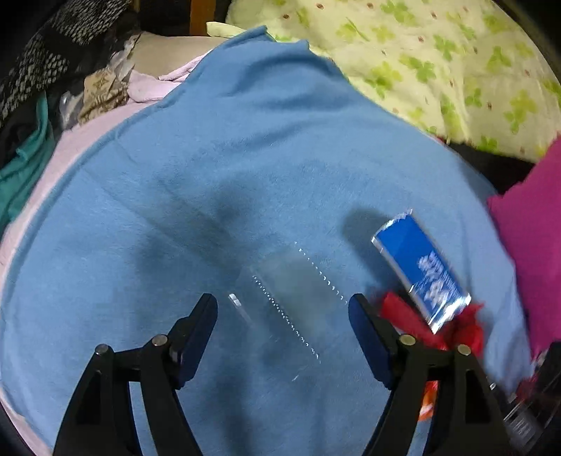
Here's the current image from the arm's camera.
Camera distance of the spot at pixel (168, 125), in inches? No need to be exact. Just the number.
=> 9
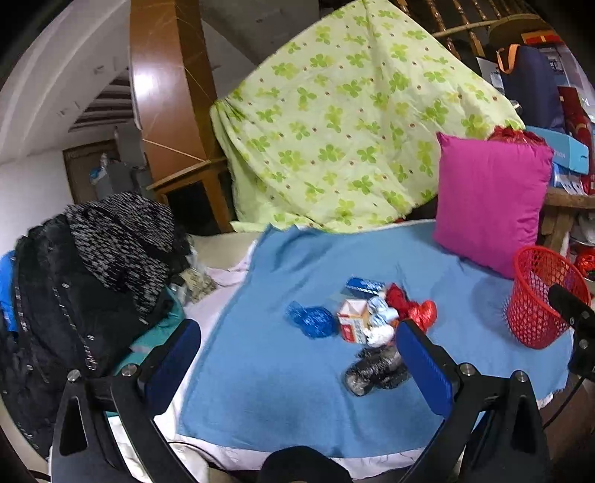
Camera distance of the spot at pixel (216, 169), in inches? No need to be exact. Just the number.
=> 42
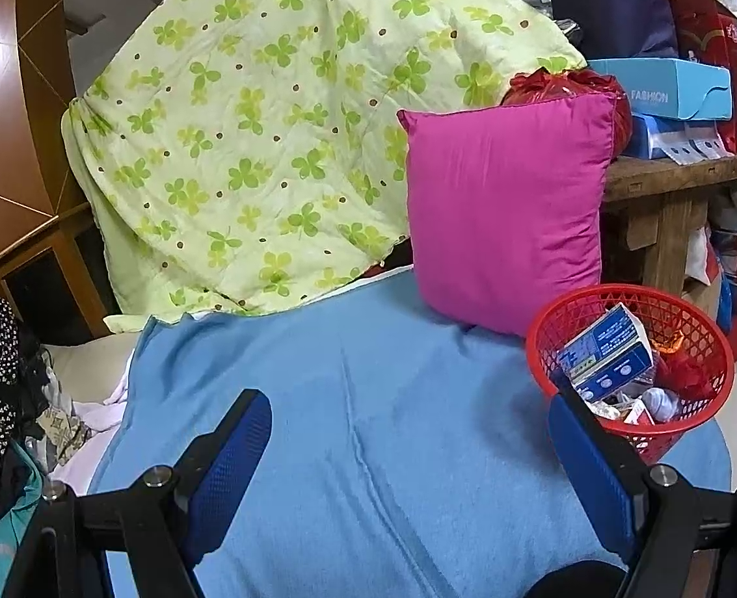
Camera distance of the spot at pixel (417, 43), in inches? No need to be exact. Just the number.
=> 29
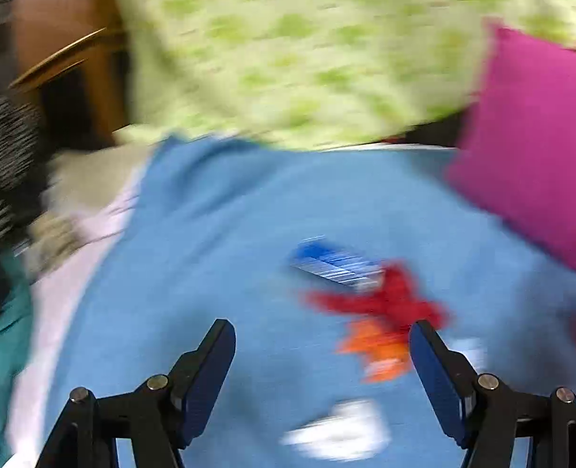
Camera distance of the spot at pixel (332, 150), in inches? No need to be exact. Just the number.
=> 30
